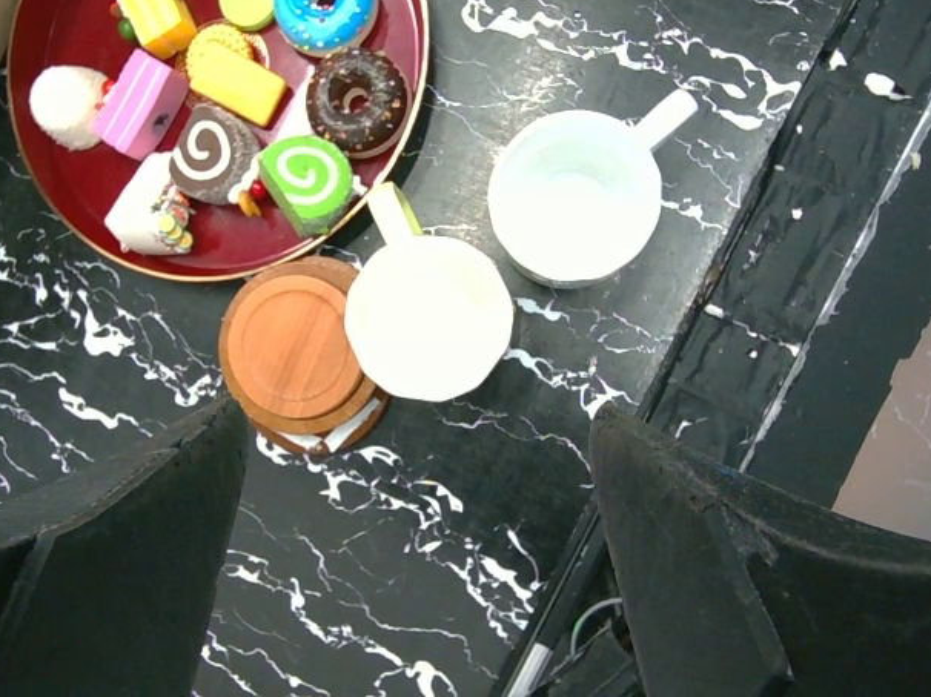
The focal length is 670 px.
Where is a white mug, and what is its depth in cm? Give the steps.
Location: (575, 186)
Edges: (583, 111), (614, 272)
Apparent size = √((614 - 583)² + (272 - 111)²) = 164 px
Actual size ≈ 8.4 cm
Depth = focal length × actual size / apparent size = 670 × 8.4 / 164 = 34.3 cm
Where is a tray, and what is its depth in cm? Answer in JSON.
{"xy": [65, 25], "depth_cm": 48.3}
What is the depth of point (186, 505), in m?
0.112
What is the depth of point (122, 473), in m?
0.098
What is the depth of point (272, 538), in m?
0.457
